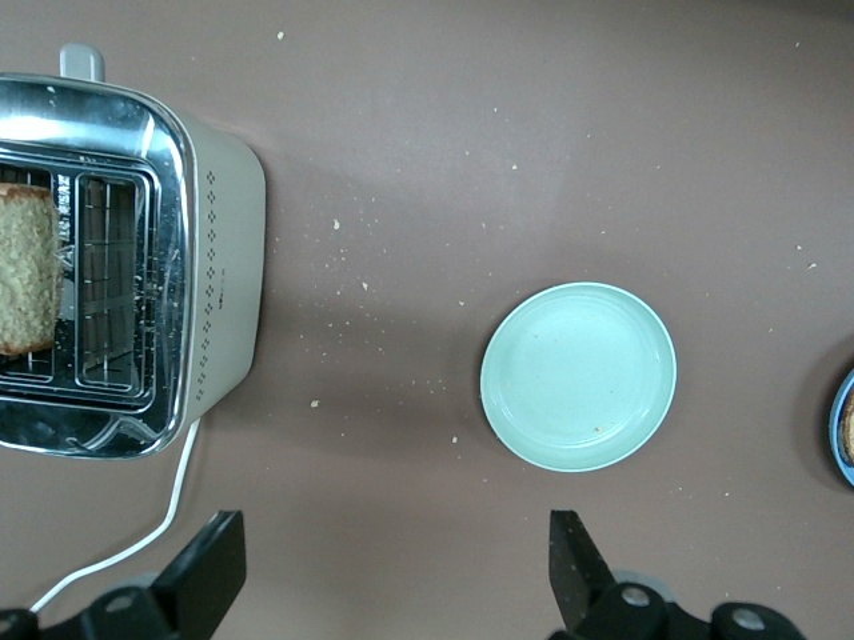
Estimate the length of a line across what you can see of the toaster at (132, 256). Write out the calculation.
Actual size ≈ 23.7 cm
Edges: (132, 91), (132, 456)
Size in pixels = 456 - 91 = 365 px
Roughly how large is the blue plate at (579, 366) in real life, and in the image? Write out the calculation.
Actual size ≈ 20.0 cm
Edges: (481, 377), (675, 377)
Size in pixels = 675 - 481 = 194 px
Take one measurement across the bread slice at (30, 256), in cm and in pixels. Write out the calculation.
Actual size ≈ 10.5 cm
Edges: (30, 187), (30, 351)
Size in pixels = 351 - 187 = 164 px
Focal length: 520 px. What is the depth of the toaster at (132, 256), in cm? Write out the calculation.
Distance = focal length · actual size / size in pixels = 520 · 23.7 / 365 = 33.8 cm
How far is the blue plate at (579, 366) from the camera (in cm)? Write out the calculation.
Distance = focal length · actual size / size in pixels = 520 · 20.0 / 194 = 53.6 cm
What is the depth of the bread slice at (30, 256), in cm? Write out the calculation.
Distance = focal length · actual size / size in pixels = 520 · 10.5 / 164 = 33.3 cm
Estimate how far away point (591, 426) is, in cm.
54.6
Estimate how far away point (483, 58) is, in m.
0.479
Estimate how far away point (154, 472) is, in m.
0.545
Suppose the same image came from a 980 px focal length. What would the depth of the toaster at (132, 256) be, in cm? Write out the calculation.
Distance = focal length · actual size / size in pixels = 980 · 23.7 / 365 = 63.6 cm
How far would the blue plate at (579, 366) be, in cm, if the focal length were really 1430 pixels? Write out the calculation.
Distance = focal length · actual size / size in pixels = 1430 · 20.0 / 194 = 147.4 cm
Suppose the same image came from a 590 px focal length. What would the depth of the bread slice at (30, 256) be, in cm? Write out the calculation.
Distance = focal length · actual size / size in pixels = 590 · 10.5 / 164 = 37.8 cm
